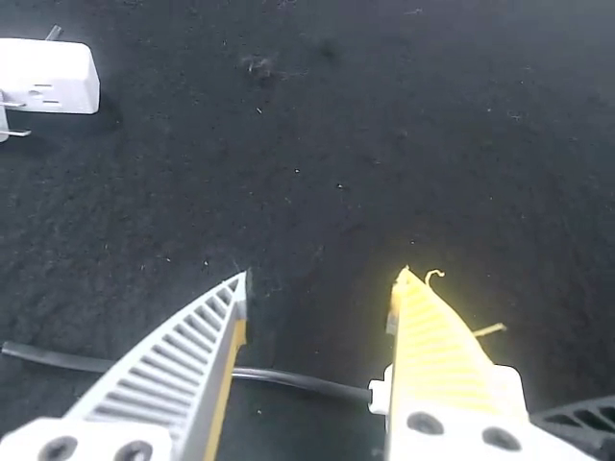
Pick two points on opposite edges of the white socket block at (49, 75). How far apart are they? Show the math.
Physical span ≈ 3.2 cm
Opposite edges: (48, 111), (50, 41)
Apparent span = √((50 − 48)² + (111 − 41)²) = 70 px
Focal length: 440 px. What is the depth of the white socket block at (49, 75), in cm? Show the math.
Distance = focal length × physical span / apparent span = 440 × 3.2 / 70 = 20.1 cm
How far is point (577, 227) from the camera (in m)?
0.231
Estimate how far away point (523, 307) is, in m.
0.200
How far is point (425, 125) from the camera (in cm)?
25.6
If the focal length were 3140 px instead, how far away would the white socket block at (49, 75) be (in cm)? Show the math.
Distance = focal length × physical span / apparent span = 3140 × 3.2 / 70 = 143.5 cm
